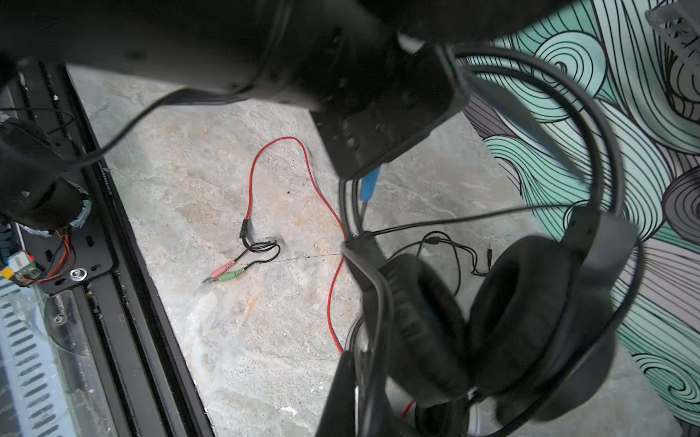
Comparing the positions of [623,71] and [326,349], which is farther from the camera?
[623,71]

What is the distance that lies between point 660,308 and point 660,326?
0.039 m

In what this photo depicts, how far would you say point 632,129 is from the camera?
440 millimetres

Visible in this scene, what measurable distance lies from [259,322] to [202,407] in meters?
0.111

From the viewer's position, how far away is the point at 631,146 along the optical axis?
0.448 m

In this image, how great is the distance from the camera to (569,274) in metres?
0.143

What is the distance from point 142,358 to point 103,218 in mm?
186

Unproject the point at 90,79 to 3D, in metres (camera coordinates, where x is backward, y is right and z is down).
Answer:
(-0.428, -0.417, -0.209)

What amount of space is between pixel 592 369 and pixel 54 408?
0.497 m

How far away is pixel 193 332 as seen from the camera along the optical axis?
0.358 meters

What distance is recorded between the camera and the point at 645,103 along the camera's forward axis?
41.6 centimetres

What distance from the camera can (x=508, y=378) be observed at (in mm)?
146

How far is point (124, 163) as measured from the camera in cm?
40.2

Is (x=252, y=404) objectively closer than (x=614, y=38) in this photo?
Yes

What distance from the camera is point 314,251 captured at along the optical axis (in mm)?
437

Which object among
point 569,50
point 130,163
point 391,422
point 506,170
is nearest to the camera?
point 391,422

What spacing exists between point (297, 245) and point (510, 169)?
542 millimetres

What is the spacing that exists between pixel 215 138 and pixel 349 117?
0.414m

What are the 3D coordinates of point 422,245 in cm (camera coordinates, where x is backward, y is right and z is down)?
(-49.6, 13.8, 4.9)

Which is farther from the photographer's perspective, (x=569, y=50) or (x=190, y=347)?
(x=569, y=50)

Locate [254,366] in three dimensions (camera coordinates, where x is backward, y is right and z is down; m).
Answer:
(-0.363, -0.130, 0.190)

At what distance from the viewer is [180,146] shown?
433mm

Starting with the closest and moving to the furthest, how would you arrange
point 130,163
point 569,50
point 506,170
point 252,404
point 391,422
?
point 391,422, point 252,404, point 130,163, point 569,50, point 506,170
